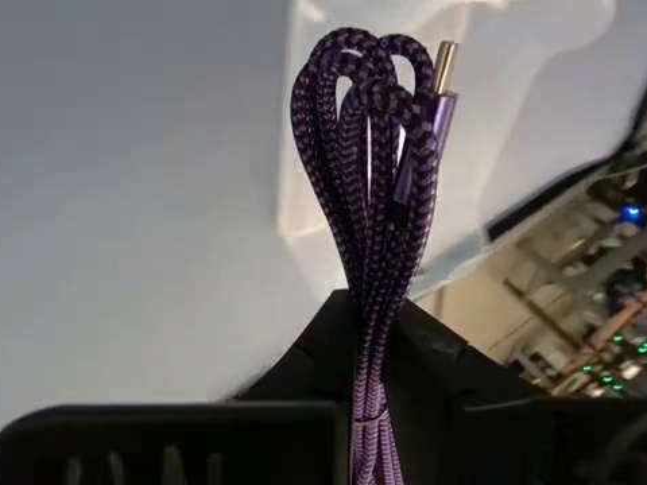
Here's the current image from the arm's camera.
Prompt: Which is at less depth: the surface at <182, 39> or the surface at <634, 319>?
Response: The surface at <182, 39>.

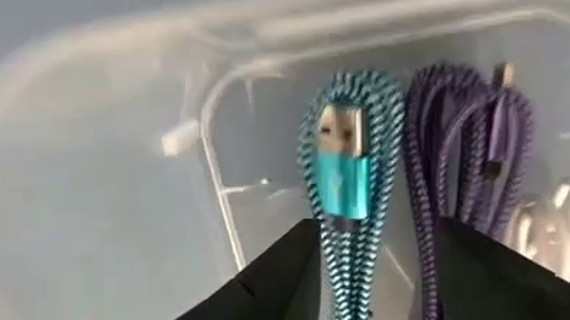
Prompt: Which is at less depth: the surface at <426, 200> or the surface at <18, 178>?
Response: The surface at <426, 200>.

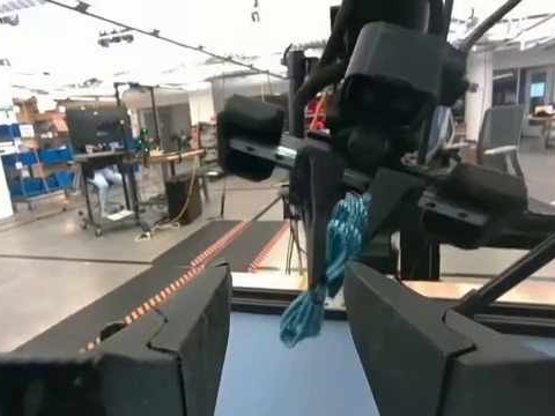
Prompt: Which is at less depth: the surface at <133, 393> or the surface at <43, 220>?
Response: The surface at <133, 393>.

